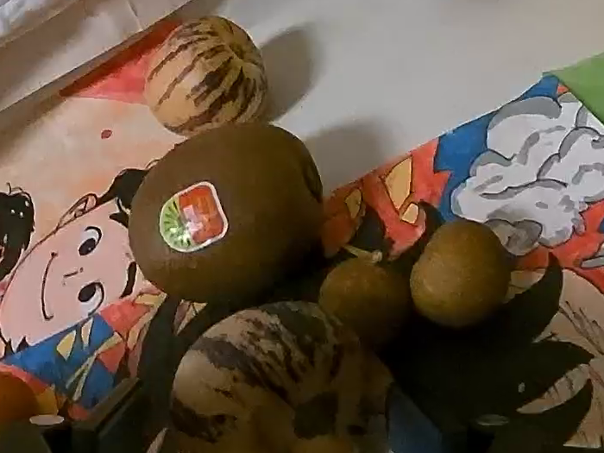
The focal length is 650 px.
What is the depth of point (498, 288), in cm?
16.0
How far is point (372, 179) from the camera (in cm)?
22.2
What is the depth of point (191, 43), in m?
0.252
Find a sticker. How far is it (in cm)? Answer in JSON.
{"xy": [190, 217], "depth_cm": 18.7}
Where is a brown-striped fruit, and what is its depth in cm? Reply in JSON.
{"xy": [276, 408], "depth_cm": 13.8}
